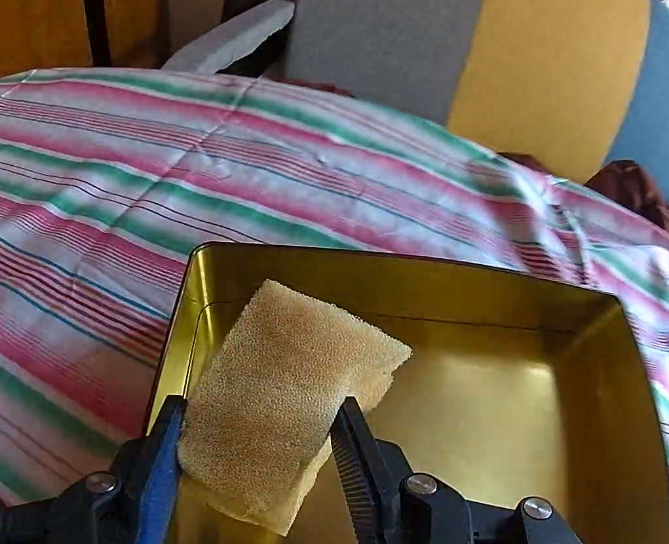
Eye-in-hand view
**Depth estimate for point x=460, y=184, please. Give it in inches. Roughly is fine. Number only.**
14

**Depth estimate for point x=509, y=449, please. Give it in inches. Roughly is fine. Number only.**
8

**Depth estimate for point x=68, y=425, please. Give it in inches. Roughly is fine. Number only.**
6

